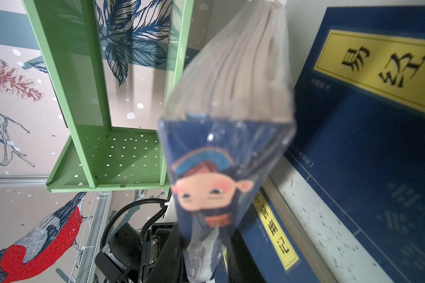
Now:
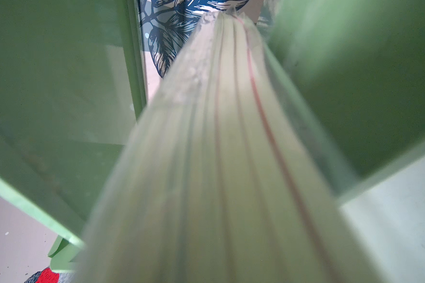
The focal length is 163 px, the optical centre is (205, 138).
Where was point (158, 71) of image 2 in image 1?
[113, 73]
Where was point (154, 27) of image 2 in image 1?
[109, 43]
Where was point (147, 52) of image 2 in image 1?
[104, 59]
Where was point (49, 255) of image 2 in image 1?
[47, 183]
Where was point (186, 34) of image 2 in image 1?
[133, 49]
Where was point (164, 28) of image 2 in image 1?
[117, 44]
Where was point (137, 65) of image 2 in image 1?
[101, 71]
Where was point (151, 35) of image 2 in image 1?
[107, 48]
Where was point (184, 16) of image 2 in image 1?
[131, 38]
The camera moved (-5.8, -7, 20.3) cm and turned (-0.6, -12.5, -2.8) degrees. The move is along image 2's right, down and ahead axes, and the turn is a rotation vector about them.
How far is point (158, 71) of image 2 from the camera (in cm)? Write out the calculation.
In image 1: (113, 73)
Lens distortion: small
Corrected for the turn = (113, 73) rotated by (0.6, 12.5, 2.8) degrees = (158, 74)
Disparity in y = 74 - 71 = 3 px, too small to triangulate
Depth by eye ≈ 41.1 cm
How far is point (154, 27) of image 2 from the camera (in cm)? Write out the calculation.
In image 1: (109, 43)
Lens distortion: small, but non-square pixels can throw off triangulation
Depth by eye ≈ 35.2 cm
